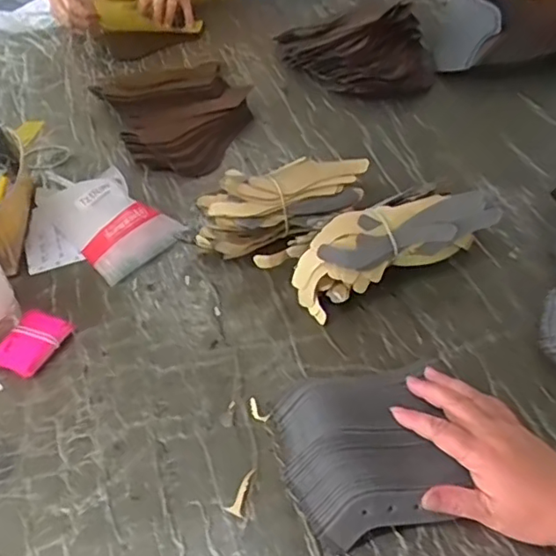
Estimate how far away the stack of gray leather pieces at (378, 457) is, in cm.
49.0
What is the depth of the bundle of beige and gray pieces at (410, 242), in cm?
63.6
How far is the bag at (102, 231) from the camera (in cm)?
72.0
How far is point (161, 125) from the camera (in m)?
0.884
